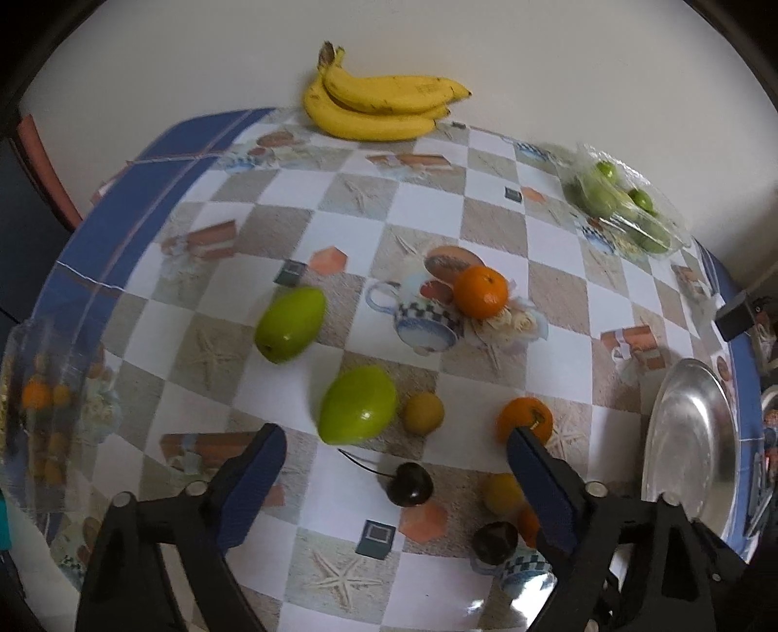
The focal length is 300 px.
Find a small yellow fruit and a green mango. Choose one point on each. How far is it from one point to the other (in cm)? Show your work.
Small yellow fruit: pixel (424, 414), depth ≈ 16.9 cm
Green mango: pixel (358, 407), depth ≈ 15.6 cm
Difference in the image plane ≈ 3.7 cm
Depth difference = 16.9 - 15.6 = 1.3 cm
Total distance = √(difference in the image plane² + depth difference²) = √(3.7² + 1.3²) = 3.9 cm
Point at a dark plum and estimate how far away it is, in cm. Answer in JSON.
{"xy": [411, 484], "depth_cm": 15.5}
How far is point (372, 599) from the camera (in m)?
0.136
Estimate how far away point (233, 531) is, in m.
0.062
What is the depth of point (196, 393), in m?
0.179
